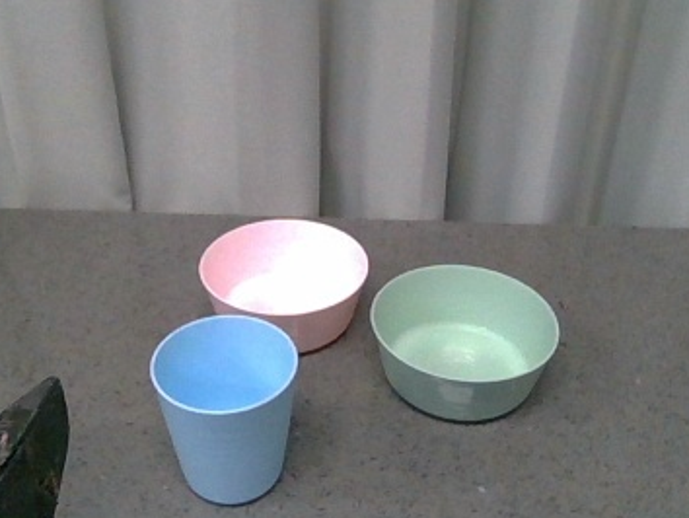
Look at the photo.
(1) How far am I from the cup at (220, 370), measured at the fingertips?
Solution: About 14.2 inches from the cup at (220, 370).
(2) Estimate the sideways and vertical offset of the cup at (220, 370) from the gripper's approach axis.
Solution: Go 2.3 inches to the left and 9.0 inches down.
